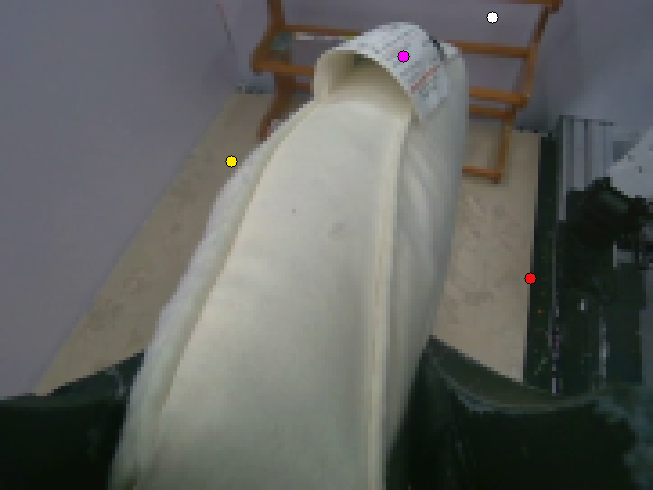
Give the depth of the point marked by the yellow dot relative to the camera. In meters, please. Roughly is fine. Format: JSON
{"estimate_m": 0.84}
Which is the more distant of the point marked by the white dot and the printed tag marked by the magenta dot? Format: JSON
{"estimate": "point marked by the white dot"}
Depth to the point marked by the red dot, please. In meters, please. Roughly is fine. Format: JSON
{"estimate_m": 0.64}
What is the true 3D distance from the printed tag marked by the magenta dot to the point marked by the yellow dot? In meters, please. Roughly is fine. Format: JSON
{"estimate_m": 0.75}
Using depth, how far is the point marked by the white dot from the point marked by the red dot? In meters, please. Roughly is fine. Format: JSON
{"estimate_m": 0.45}
